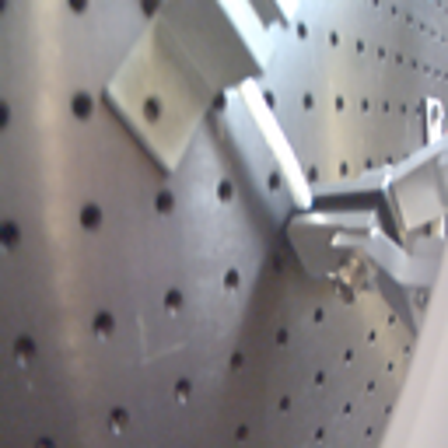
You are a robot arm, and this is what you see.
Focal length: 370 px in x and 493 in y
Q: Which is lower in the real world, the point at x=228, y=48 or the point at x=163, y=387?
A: point at x=163, y=387
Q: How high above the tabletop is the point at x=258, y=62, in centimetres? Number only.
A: 2.8
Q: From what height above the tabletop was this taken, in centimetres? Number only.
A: 10.6
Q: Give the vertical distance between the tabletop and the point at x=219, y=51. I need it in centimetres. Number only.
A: 1.7
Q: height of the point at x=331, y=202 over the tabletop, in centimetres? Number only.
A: 2.5
